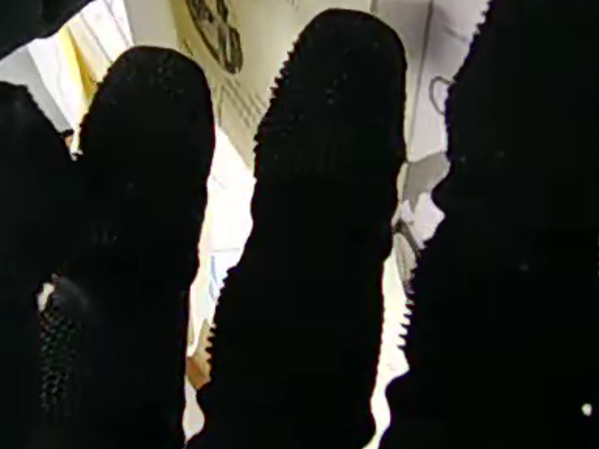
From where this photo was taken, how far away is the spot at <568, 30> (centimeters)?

9.1 cm

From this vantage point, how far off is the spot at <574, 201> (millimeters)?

86 mm

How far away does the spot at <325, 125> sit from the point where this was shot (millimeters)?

106 mm

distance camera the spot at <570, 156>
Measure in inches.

3.4 in

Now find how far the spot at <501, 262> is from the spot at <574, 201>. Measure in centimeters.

1.0 cm

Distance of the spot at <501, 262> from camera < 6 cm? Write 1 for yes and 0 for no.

0

